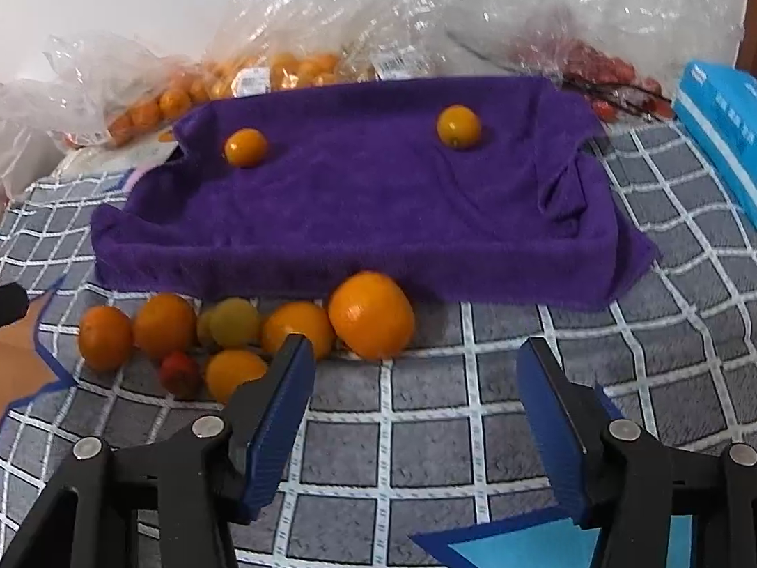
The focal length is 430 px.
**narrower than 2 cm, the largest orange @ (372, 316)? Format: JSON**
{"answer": false}

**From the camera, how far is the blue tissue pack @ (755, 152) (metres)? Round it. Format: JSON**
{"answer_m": 0.23}

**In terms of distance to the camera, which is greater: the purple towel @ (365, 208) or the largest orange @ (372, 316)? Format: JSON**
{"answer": "purple towel"}

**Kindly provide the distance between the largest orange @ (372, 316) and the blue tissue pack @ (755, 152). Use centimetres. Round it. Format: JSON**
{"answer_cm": 28}

